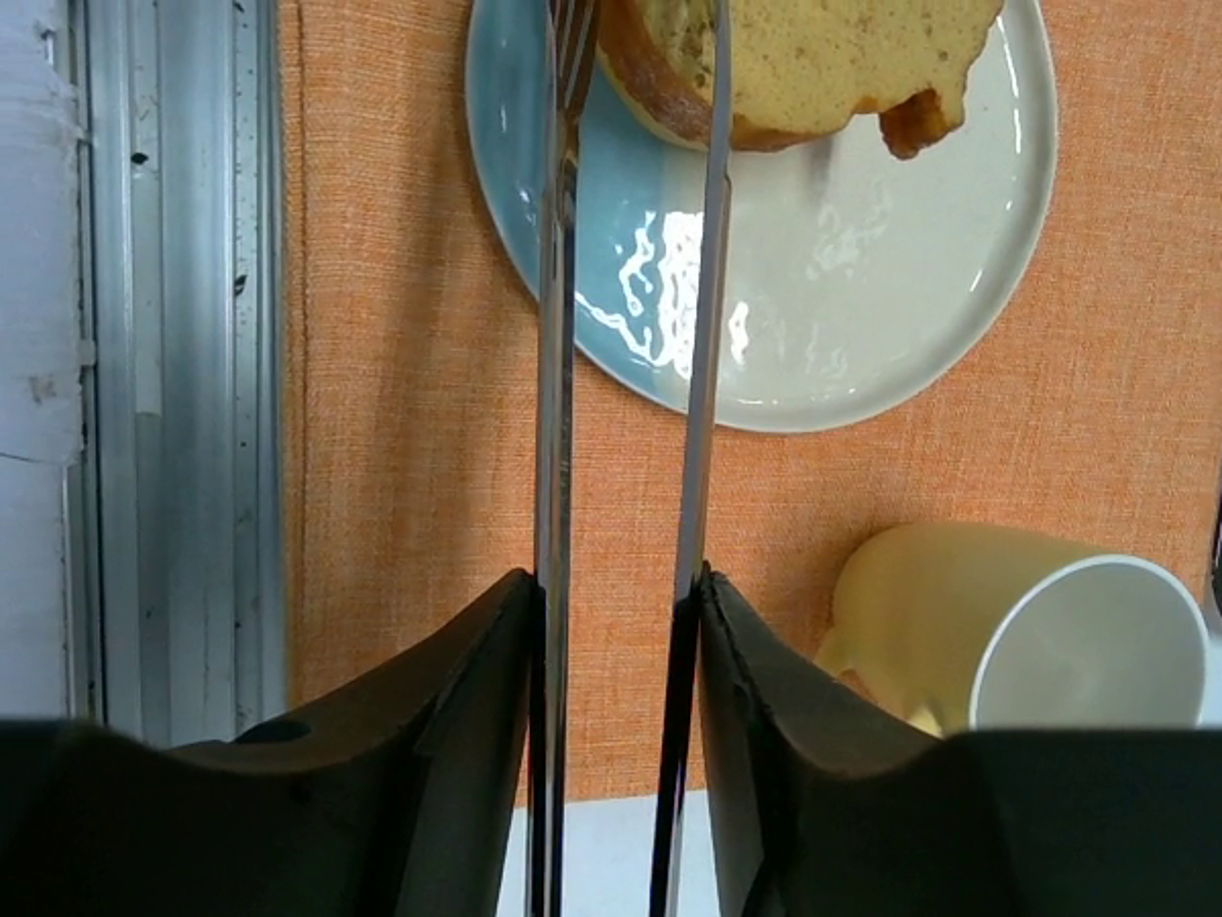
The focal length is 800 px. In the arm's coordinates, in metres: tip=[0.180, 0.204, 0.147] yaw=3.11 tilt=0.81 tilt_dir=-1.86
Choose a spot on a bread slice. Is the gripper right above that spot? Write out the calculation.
Bread slice: at (815, 62)
Going straight down, the gripper lands at: (532, 507)
Offset right in the image: about 0.066 m
Offset up in the image: about 0.125 m
Image right, in the arm's axes = (cos(yaw), sin(yaw)) = (cos(3.11), sin(3.11)) = (-1.000, 0.032)
Image up, in the arm's axes = (-sin(yaw), cos(yaw)) = (-0.032, -1.000)
Move = offset right * image right + offset up * image up = 0.066 * (-1.000, 0.032) + 0.125 * (-0.032, -1.000) = (-0.070, -0.123) m
New position = tip + move = (0.180, 0.204) + (-0.070, -0.123) = (0.110, 0.081) m
Length of the move = sqrt((-0.070)^2 + (-0.123)^2) = 0.142 m
Lined up (within 0.02 m)? 0.142 >= 0.02, so no
